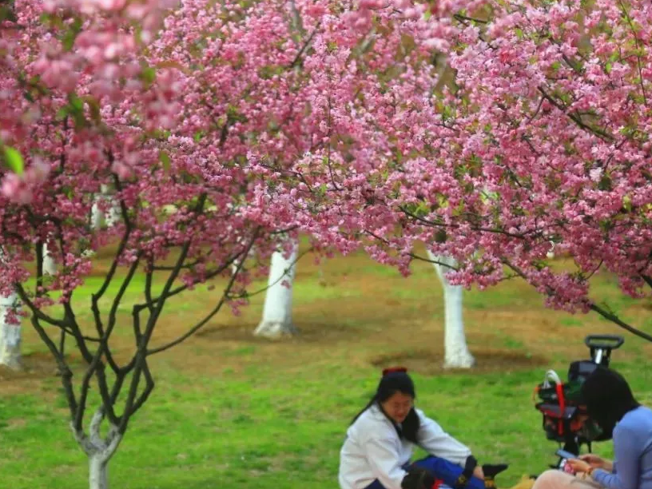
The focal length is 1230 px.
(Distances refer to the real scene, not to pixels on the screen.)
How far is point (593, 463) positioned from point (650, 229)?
1668mm

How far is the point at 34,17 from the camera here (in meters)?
8.06

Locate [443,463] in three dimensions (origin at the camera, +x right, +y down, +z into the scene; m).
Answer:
(0.79, 1.47, 8.28)

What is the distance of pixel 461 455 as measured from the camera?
842 cm

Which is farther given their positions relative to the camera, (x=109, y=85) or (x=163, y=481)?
(x=163, y=481)

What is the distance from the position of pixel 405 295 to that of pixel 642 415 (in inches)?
738

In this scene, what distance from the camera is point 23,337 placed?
21252 mm

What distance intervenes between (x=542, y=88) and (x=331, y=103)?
6.17 ft

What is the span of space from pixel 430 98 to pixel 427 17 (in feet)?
13.1

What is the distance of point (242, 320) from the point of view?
22.6m

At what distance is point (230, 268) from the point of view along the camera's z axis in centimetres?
1020

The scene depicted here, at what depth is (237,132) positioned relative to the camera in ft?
28.8

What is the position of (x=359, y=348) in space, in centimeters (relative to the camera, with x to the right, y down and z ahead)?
(53, 166, 1965)

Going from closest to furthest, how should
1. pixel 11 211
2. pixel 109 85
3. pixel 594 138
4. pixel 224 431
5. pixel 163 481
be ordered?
pixel 109 85 < pixel 594 138 < pixel 11 211 < pixel 163 481 < pixel 224 431

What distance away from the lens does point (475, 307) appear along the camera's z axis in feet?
79.5

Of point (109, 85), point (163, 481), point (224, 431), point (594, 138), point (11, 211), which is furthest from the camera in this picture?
point (224, 431)

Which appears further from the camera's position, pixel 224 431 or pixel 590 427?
pixel 224 431

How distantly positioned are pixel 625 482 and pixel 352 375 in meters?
10.9

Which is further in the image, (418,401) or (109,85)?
(418,401)

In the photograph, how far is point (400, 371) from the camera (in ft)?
26.3

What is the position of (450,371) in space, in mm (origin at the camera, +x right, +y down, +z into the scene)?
(1814, 1860, 17992)

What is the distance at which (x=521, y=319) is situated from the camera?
22647 mm

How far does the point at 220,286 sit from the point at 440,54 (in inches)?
586
